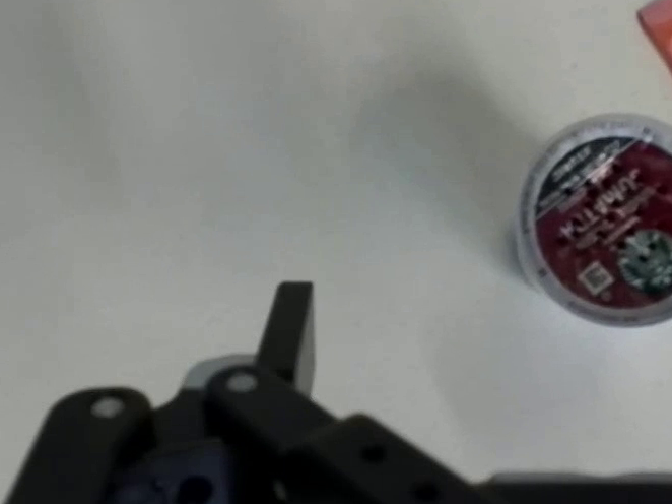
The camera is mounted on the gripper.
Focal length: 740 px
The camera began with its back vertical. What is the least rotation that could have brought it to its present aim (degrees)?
81
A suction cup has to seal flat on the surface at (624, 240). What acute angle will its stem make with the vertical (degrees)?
6
